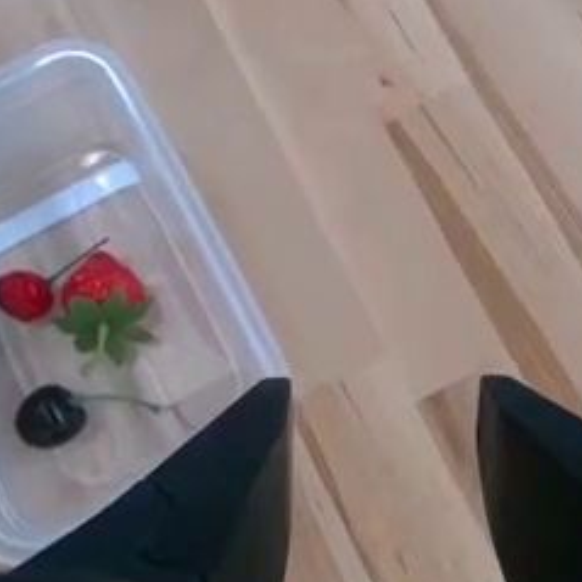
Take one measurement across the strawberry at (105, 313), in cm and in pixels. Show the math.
Actual span ~ 4.4 cm
Endpoints: (78, 266), (130, 357)
Span in the image = sqrt((130 - 78)**2 + (357 - 266)**2) = 105 px
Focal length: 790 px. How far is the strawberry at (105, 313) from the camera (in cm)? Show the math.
Depth = focal length * actual span / span in the image = 790 * 4.4 / 105 = 33.1 cm
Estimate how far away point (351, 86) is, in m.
0.354
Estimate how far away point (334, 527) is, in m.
0.312
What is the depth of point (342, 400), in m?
0.323
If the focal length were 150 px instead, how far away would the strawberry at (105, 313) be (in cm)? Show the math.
Depth = focal length * actual span / span in the image = 150 * 4.4 / 105 = 6.3 cm
